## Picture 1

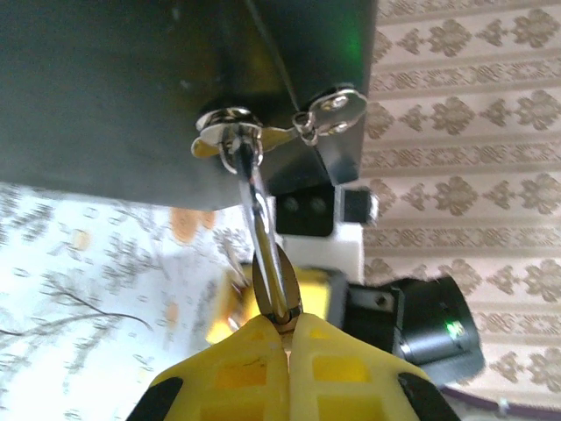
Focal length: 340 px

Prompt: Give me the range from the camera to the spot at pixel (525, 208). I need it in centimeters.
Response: around 56 cm

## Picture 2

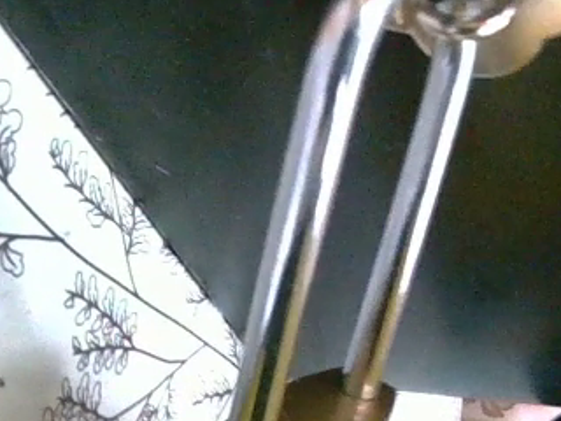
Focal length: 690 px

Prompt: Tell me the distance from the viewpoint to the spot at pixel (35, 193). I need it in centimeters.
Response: around 9 cm

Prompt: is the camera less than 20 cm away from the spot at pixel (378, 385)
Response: yes

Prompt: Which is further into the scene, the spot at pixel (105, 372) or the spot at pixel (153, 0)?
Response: the spot at pixel (105, 372)

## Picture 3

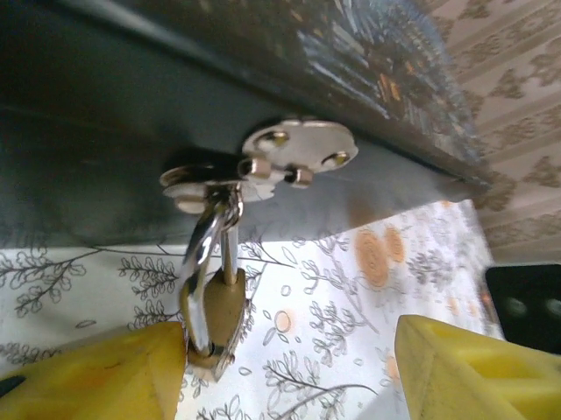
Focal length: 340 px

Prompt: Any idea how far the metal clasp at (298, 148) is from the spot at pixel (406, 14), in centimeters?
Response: around 9 cm

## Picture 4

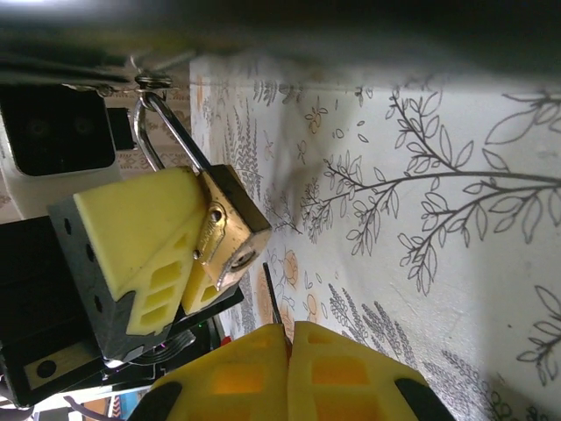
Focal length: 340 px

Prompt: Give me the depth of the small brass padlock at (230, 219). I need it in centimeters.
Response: around 9 cm

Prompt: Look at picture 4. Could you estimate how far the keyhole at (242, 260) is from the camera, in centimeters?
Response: around 10 cm

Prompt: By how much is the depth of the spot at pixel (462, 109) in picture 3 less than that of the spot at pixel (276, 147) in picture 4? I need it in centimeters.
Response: 4 cm

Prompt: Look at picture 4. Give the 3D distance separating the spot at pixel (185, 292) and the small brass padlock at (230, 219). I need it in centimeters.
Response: around 4 cm

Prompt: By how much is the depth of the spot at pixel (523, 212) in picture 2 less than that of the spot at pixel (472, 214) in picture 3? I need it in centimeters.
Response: 38 cm

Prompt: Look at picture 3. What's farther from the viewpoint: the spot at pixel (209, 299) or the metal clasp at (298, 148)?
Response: the spot at pixel (209, 299)

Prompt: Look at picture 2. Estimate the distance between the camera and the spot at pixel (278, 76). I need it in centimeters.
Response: around 9 cm

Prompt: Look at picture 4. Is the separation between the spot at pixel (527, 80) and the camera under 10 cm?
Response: yes

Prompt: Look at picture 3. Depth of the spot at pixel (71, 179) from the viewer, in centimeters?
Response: around 5 cm

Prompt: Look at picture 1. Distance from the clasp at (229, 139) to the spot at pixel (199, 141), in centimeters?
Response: around 1 cm

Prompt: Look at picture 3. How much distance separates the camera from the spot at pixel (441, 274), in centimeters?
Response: around 31 cm

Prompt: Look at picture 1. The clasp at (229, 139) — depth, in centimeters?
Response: around 8 cm

